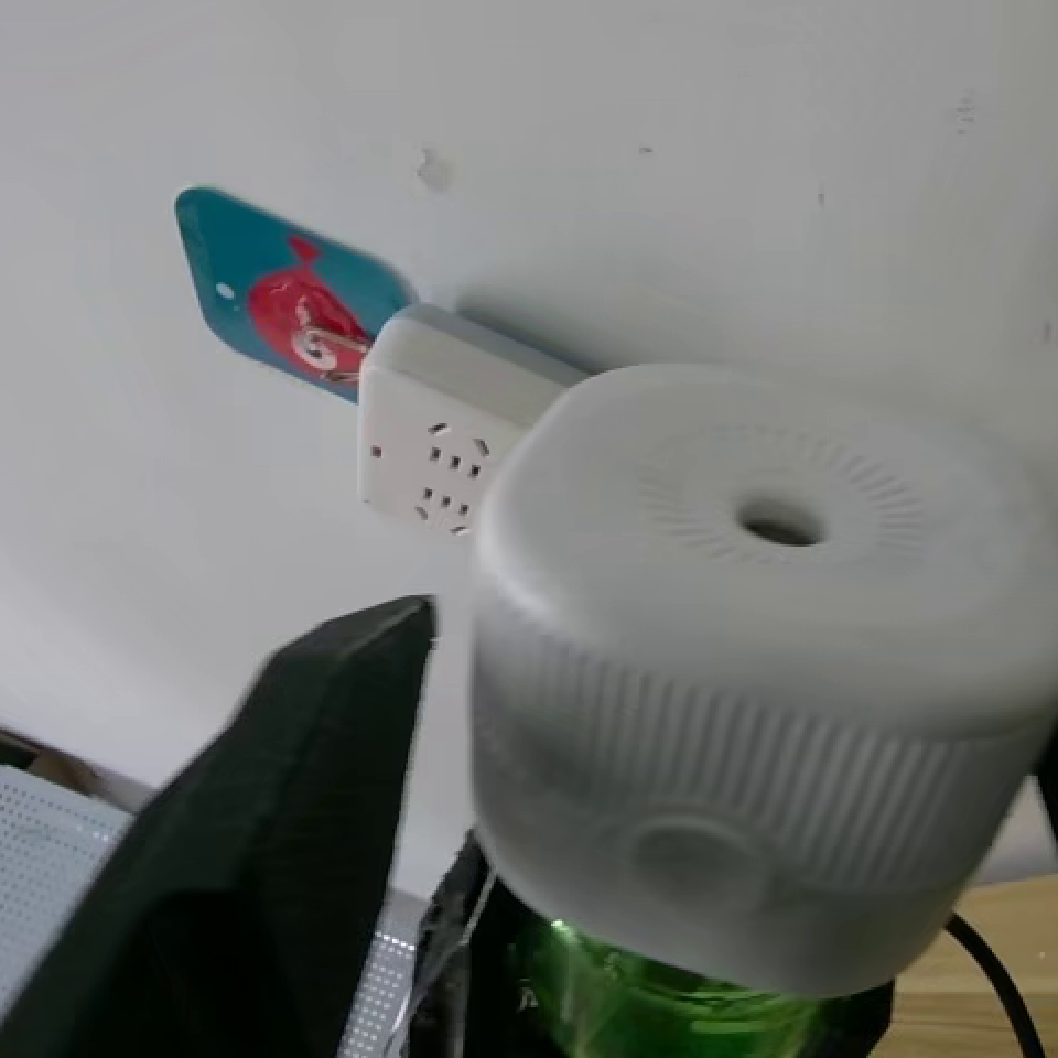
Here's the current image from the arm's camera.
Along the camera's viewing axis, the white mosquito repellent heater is 6.8 centimeters out.
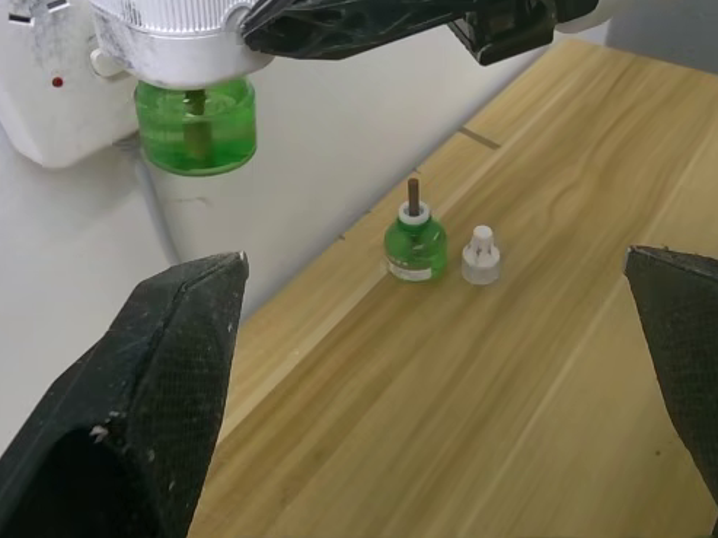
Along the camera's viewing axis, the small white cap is 40.2 centimeters out.
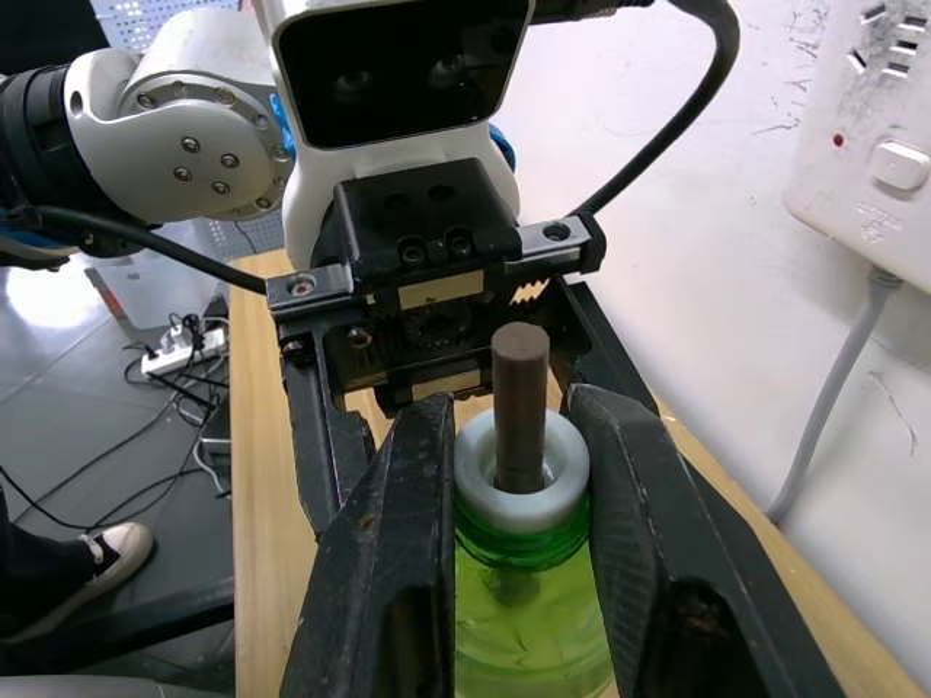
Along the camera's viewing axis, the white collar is 7.9 centimeters out.
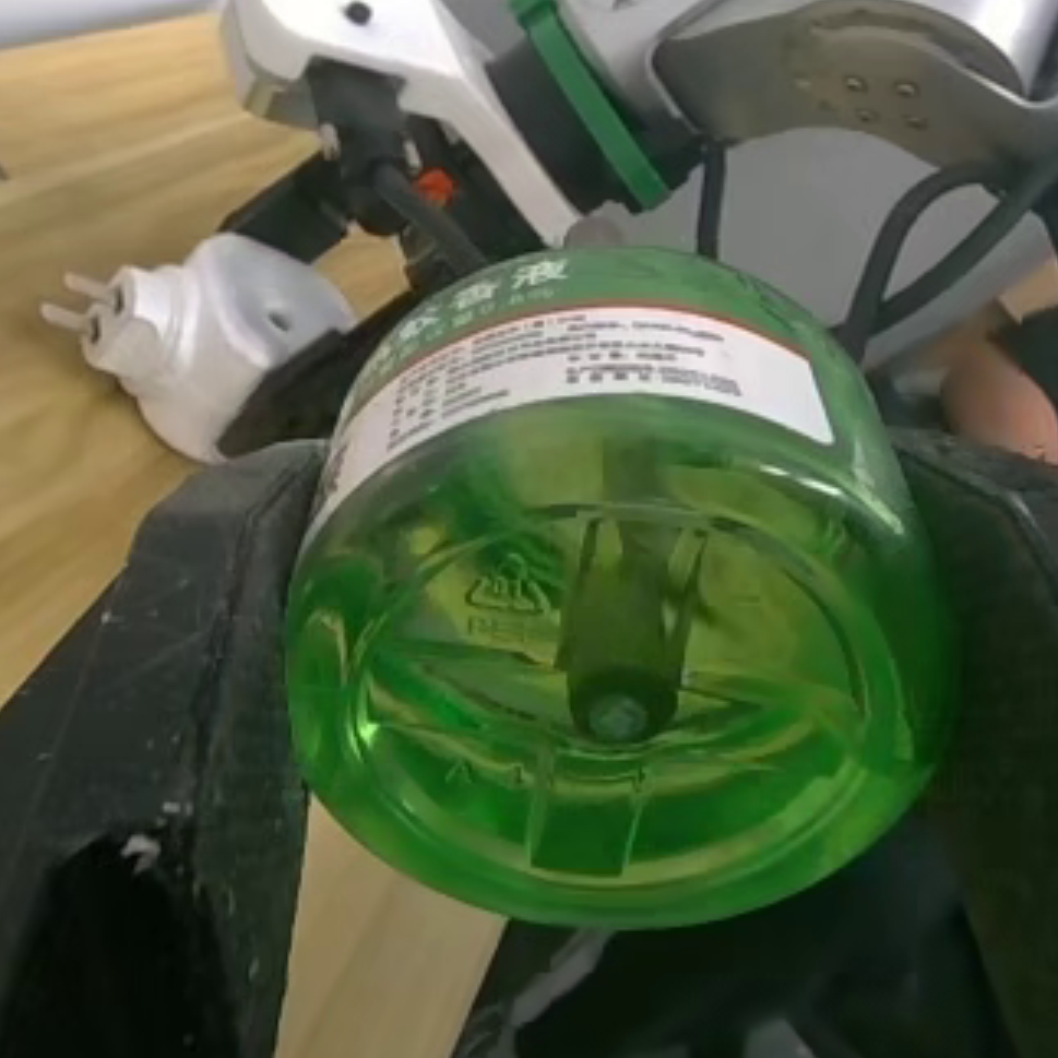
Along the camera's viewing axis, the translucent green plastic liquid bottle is 7.9 centimeters out.
